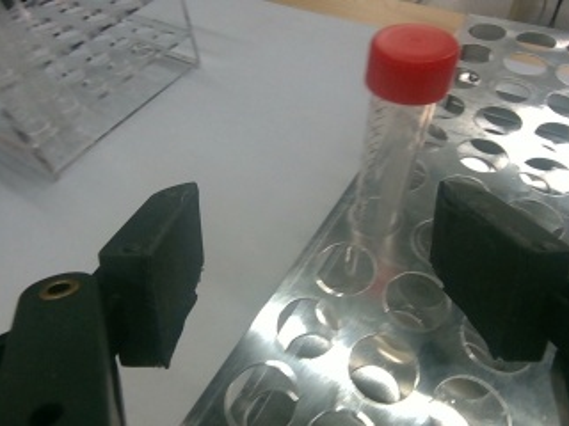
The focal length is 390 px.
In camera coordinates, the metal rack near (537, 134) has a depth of six inches.
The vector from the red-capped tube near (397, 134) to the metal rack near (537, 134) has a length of four inches.
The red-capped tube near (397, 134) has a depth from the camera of four inches.
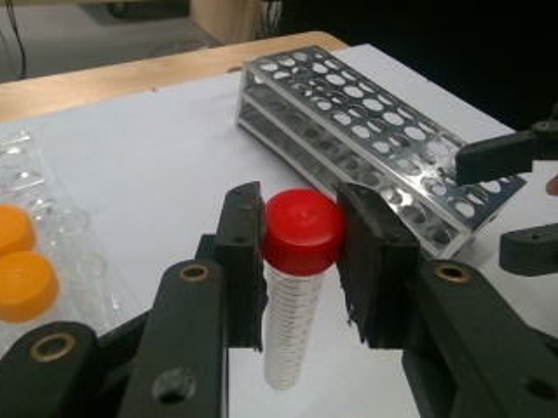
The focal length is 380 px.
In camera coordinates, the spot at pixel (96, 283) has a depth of seven inches.
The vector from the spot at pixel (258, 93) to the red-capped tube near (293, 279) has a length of twelve inches.
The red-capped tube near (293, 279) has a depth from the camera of four inches.
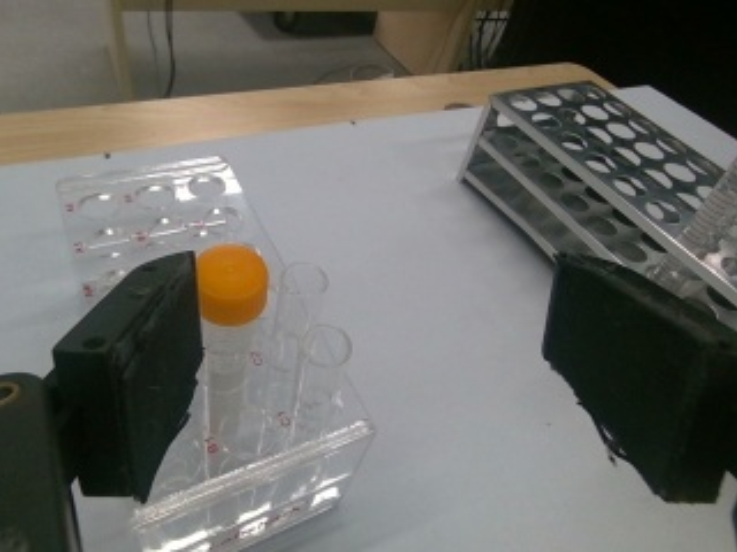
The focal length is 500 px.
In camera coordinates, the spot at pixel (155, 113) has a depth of sixteen inches.
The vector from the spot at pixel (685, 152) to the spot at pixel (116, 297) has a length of fifteen inches.
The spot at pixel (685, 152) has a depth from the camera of fourteen inches.
